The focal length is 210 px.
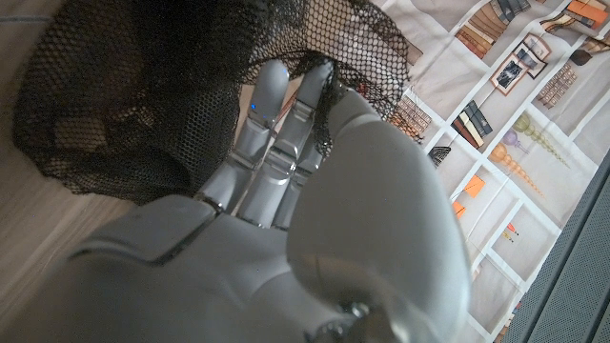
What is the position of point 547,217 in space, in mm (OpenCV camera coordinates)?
(694, 104, 616)

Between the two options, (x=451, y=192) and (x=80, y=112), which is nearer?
(x=80, y=112)

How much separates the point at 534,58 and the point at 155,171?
990 mm

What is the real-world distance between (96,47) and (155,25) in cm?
4.0

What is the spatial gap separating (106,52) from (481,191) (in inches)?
31.45

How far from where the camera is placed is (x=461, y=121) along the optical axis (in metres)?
0.619

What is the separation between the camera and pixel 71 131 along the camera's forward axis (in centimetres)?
15.7

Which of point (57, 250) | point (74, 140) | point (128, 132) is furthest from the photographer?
point (57, 250)

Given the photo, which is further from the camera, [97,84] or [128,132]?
[128,132]

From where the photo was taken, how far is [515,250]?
0.609 m

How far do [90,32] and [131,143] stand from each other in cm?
8.4

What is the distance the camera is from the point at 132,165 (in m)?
0.190

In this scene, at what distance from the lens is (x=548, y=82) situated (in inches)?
25.04

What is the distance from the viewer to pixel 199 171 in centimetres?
22.4

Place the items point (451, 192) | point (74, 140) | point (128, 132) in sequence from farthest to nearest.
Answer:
1. point (451, 192)
2. point (128, 132)
3. point (74, 140)

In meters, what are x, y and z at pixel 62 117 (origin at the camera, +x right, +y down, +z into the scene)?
(-0.169, -0.039, 0.146)

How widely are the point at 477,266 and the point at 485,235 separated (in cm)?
8.3

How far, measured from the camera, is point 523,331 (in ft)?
3.538

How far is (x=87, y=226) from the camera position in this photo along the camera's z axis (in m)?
0.238

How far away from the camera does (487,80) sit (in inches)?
24.77

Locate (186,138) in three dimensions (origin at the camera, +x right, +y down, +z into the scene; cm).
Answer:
(-11.5, -3.5, 19.8)

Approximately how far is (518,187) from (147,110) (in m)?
0.870

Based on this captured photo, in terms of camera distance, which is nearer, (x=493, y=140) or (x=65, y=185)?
(x=65, y=185)
